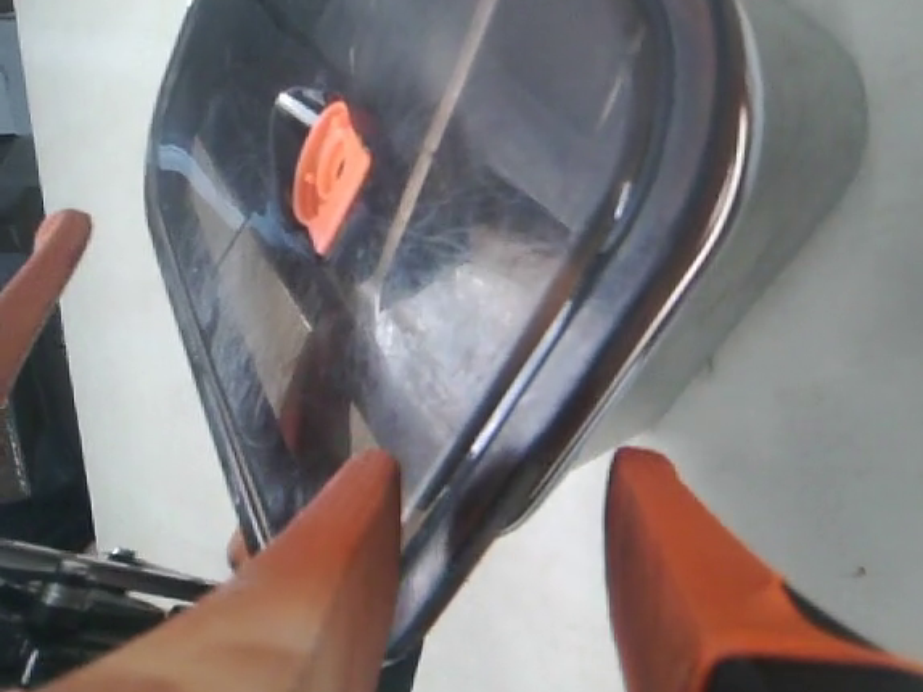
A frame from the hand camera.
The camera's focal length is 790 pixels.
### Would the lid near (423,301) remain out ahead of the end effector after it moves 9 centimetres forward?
No

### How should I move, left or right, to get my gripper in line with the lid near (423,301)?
Left

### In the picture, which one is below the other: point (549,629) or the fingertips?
Point (549,629)

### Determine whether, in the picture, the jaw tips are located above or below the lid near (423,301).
Below

